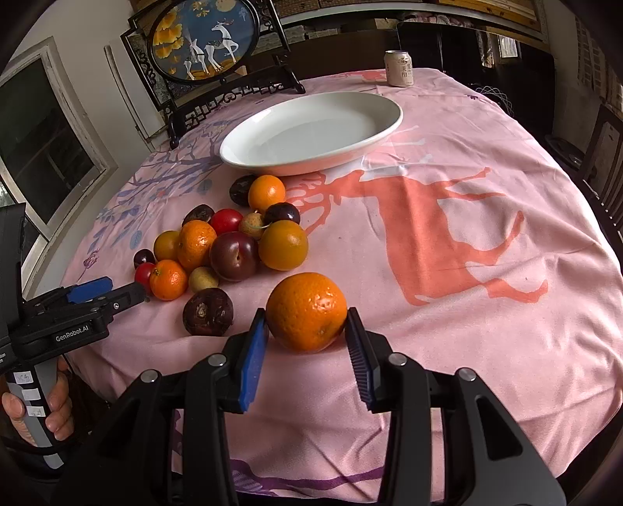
straight-line distance the point at column 423, row 310 to the cloth at pixel column 467, row 234 (m): 0.08
straight-line distance the drink can at pixel column 398, row 68 to the point at column 222, row 299 (m): 0.56
straight-line distance the mandarin at pixel column 307, row 317 to the point at column 404, row 61 (m): 0.56
straight-line distance the point at column 318, row 124 to the point at column 110, row 271 (m): 0.38
straight-line distance the point at column 371, row 245 to the point at column 175, row 378 (m): 0.15
depth reading for the cloth at pixel column 467, row 234 (m): 0.16
more distant of the drink can at pixel column 398, row 68 / the mandarin at pixel column 307, row 317: drink can
the point at column 318, row 124 observed depth (m): 0.33
